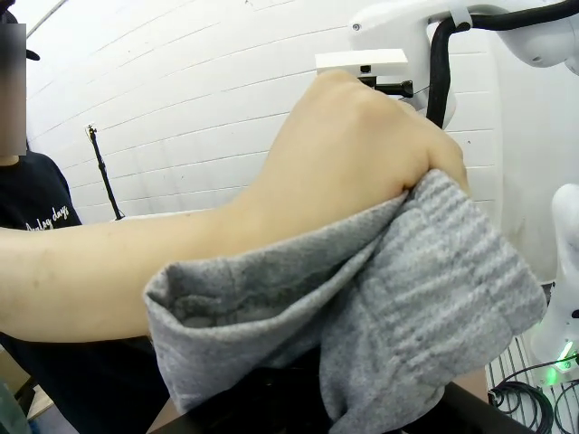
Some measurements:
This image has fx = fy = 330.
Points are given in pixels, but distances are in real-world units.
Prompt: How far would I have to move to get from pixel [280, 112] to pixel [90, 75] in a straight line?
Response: 1.52 m

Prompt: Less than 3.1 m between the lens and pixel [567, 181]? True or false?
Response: true

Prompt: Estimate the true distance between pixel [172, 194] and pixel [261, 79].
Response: 1.00 m

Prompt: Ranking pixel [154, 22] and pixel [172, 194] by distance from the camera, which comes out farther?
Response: pixel [172, 194]

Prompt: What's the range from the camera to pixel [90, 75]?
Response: 1.95 m

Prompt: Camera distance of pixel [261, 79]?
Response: 1.71 m

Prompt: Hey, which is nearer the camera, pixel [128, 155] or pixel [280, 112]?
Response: pixel [280, 112]

